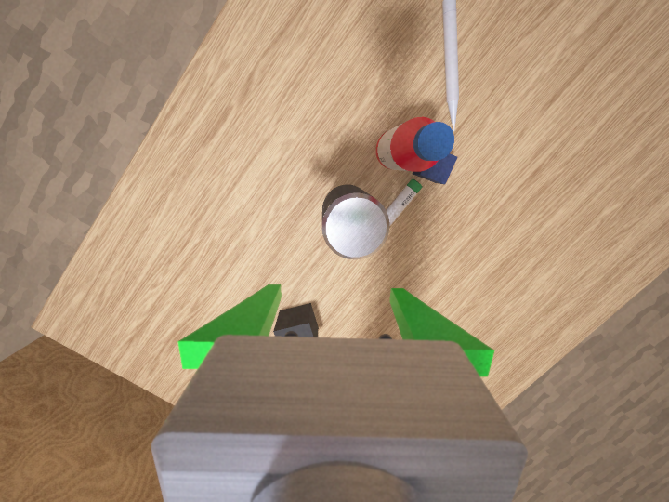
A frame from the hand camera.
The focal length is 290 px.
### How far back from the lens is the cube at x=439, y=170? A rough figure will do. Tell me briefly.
Depth: 35 cm.

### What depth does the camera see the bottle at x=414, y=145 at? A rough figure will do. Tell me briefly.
24 cm from the camera.

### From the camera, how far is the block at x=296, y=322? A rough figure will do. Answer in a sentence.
It's 39 cm away.

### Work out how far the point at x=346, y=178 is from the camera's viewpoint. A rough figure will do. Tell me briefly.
38 cm or so.

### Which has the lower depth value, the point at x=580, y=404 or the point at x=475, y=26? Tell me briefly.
The point at x=475, y=26, it seems.

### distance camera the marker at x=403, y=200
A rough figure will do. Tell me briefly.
About 37 cm from the camera.

